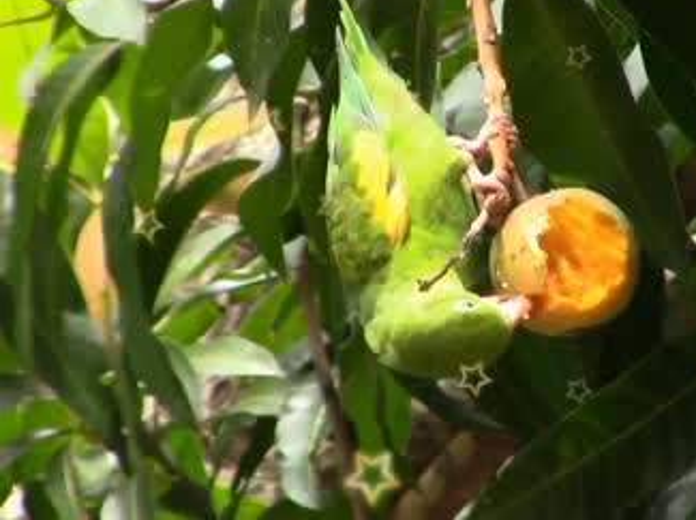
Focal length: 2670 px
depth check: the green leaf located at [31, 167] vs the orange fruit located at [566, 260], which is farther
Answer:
green leaf
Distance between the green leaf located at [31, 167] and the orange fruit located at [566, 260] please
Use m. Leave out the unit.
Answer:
0.6
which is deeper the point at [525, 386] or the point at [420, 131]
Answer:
point at [525, 386]
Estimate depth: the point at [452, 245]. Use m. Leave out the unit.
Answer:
1.2
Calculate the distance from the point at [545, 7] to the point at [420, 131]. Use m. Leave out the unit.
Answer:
0.3
